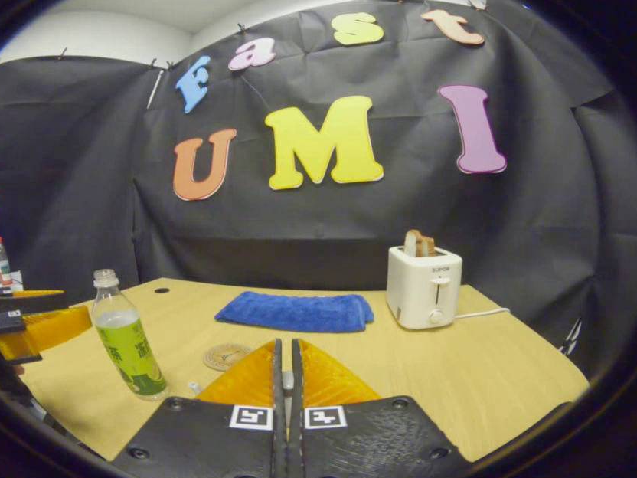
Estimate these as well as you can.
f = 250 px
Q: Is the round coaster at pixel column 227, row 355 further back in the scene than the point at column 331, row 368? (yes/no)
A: Yes
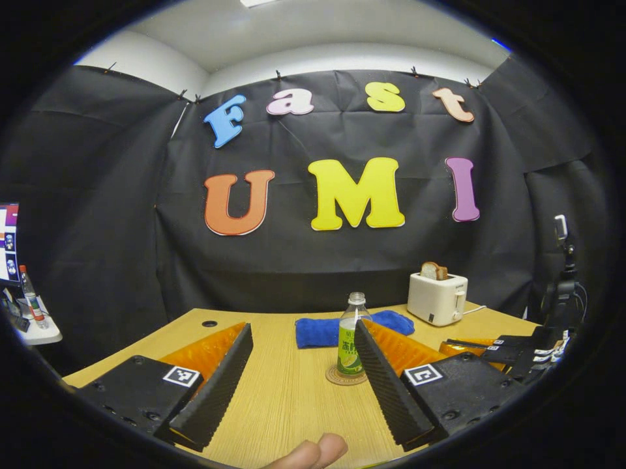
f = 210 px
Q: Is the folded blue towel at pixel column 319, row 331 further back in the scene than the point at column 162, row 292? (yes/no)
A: No
